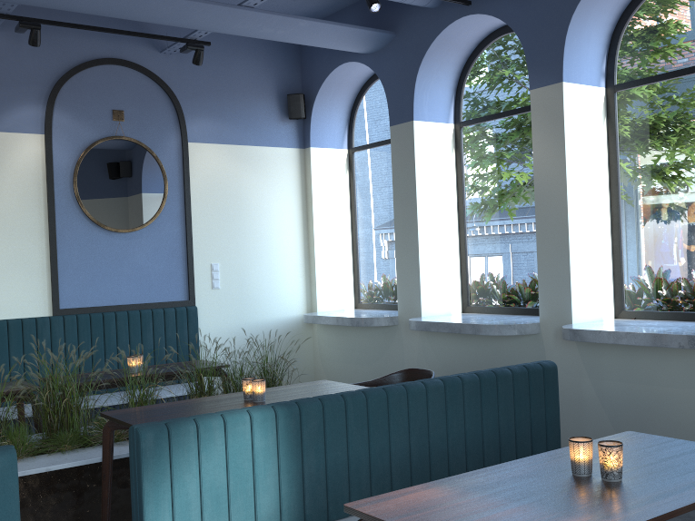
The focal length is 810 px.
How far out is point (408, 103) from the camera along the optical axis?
693 cm

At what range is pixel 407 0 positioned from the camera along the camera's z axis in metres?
6.39

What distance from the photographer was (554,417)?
4.03m

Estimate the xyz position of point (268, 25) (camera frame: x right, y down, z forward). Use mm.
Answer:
(-629, -1867, 6424)

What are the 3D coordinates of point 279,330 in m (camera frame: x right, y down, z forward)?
(-0.68, 0.70, 8.05)

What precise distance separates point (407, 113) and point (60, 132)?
2.96m

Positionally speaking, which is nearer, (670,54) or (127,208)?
(670,54)

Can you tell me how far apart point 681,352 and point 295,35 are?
387cm

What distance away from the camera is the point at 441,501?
8.03ft

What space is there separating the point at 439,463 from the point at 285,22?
4103 mm

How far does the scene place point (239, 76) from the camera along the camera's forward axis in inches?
310

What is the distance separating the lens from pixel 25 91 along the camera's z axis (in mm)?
6694

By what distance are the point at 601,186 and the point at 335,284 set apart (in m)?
3.28

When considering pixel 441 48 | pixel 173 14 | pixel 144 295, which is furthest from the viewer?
pixel 144 295

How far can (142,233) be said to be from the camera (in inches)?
285

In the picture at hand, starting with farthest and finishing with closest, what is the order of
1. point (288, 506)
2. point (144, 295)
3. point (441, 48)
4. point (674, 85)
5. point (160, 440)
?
point (144, 295), point (441, 48), point (674, 85), point (288, 506), point (160, 440)

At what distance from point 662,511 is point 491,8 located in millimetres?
4650

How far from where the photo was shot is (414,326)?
21.3ft

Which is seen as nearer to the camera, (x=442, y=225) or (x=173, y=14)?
(x=173, y=14)

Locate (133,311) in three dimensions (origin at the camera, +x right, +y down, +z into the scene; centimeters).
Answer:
(-190, 45, 711)

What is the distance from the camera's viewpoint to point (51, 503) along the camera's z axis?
432 centimetres

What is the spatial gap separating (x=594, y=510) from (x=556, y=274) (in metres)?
3.53

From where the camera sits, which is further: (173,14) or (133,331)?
(133,331)
